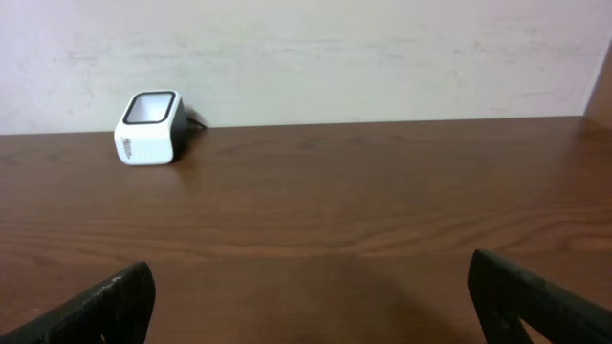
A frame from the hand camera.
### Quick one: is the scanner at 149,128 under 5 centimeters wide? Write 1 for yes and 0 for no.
0

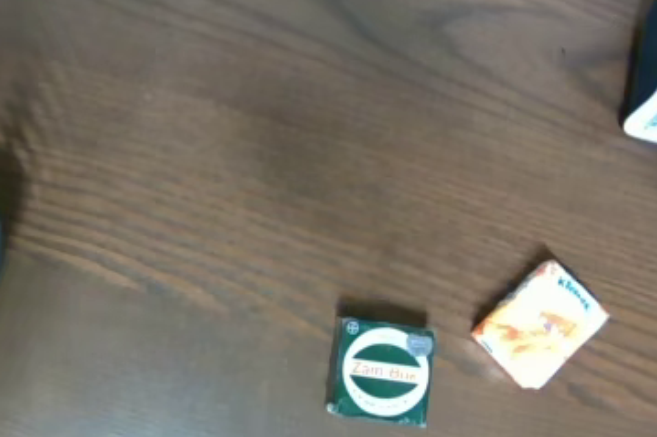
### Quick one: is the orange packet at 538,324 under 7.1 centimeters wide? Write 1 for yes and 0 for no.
1

